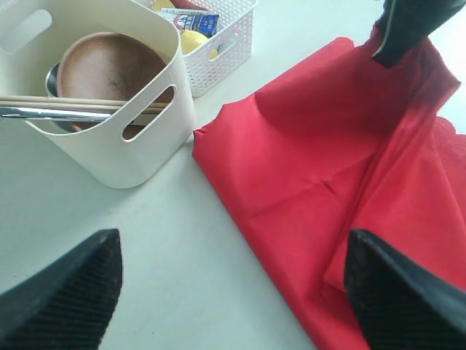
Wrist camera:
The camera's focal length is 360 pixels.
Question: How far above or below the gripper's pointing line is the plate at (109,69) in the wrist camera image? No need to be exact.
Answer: Offset is 2 cm up.

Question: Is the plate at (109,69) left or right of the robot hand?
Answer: Left, judging by the image.

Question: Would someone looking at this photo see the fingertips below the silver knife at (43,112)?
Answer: Yes.

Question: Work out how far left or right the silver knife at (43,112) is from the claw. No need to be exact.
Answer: 18 cm left, roughly.

